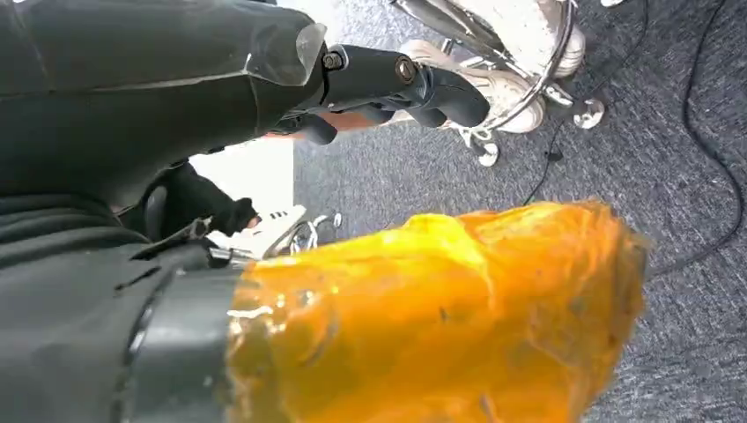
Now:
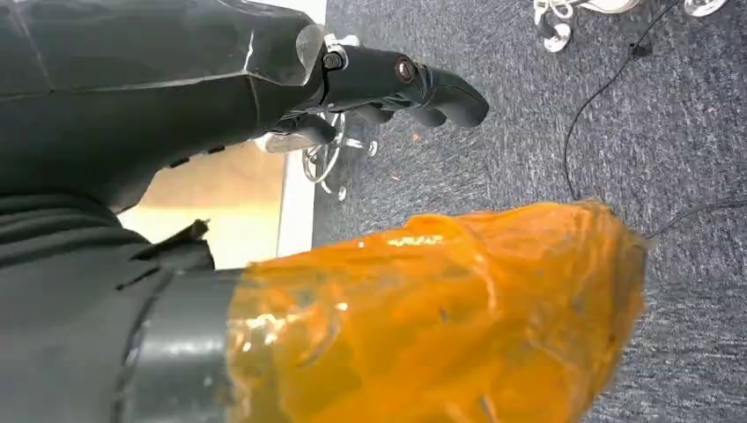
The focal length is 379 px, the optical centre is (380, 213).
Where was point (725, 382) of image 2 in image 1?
out of view
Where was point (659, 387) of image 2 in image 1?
out of view
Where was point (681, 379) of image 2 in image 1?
out of view
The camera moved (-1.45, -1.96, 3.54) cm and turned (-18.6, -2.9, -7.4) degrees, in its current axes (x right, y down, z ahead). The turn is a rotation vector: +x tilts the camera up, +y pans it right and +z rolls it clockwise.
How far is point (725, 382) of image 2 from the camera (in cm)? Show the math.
Same point in image 1: out of view, so can't triangulate
Depth ≈ 37.1 cm
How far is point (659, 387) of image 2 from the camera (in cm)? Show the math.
Same point in image 1: out of view, so can't triangulate
Depth ≈ 40.9 cm
